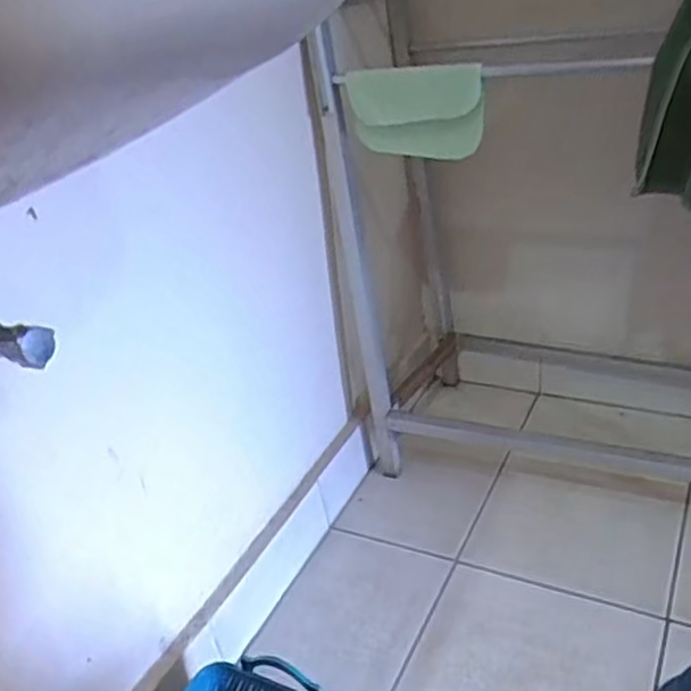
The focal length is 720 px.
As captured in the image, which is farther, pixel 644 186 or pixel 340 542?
pixel 340 542

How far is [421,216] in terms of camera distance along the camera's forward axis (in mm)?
1280

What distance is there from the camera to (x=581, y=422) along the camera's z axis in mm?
1413

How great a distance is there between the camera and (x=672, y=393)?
1313mm

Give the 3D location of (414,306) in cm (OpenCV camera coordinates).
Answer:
(14.4, -8.2, 150.5)

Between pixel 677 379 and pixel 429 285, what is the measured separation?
0.493m

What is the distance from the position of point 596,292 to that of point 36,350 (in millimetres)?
1189

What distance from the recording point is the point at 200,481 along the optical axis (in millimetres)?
1002

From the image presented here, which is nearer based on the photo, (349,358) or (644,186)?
(644,186)

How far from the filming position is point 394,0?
105.6 centimetres

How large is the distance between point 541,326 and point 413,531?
0.580 meters

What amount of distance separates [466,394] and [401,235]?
39.9 cm

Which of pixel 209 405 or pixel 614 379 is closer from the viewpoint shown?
pixel 209 405

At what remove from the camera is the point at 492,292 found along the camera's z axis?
57.19 inches

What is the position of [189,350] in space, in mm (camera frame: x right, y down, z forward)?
(-222, 7, 1022)

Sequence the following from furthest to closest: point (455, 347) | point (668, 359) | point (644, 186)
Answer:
point (455, 347) → point (668, 359) → point (644, 186)

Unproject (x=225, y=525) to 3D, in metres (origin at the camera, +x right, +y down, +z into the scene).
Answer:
(-0.169, 0.254, 1.016)

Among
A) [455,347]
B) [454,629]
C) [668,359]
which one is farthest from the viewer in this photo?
[455,347]

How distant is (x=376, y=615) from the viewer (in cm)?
103.8

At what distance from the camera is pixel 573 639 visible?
3.131 ft

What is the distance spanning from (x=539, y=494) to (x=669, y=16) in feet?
2.468

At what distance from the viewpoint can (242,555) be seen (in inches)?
40.42

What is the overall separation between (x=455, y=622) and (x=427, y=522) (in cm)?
20.8
